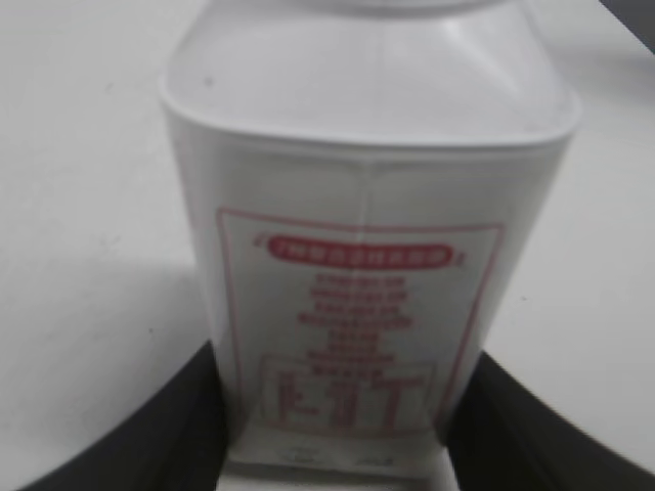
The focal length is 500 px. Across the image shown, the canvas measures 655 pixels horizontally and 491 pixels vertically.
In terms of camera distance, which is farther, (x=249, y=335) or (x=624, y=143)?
(x=624, y=143)

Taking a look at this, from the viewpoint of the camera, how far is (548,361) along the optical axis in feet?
0.46

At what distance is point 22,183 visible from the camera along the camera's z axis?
159 mm

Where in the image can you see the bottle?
(358, 205)

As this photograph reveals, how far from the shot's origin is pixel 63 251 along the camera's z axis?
0.469 ft

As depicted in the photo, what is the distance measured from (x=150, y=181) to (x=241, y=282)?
10.3 cm

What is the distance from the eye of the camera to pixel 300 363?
0.08 m

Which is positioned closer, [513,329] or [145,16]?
[513,329]

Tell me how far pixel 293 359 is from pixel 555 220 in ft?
0.45

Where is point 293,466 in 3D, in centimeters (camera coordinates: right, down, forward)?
(-0.8, 5.2, 11.1)

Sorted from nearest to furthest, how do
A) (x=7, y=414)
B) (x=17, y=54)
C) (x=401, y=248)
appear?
(x=401, y=248) → (x=7, y=414) → (x=17, y=54)

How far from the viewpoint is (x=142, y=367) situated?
0.12 meters

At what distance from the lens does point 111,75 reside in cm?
20.7

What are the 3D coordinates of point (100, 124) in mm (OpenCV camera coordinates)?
(-84, -39, 184)

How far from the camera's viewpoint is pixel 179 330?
0.432 feet

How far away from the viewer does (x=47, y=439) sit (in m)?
0.11

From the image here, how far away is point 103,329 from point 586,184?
0.18 m
